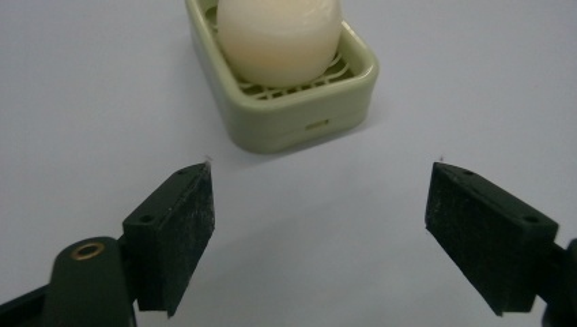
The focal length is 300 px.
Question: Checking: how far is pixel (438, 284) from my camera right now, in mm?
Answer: ~129 millimetres

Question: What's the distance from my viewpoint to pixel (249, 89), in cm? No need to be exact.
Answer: ~16 centimetres

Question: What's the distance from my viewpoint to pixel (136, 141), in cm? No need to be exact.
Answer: ~16 centimetres

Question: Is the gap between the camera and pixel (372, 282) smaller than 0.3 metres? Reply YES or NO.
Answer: YES

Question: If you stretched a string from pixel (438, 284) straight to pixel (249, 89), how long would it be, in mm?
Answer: ~131 millimetres

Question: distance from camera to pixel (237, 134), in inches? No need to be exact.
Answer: ~6 inches

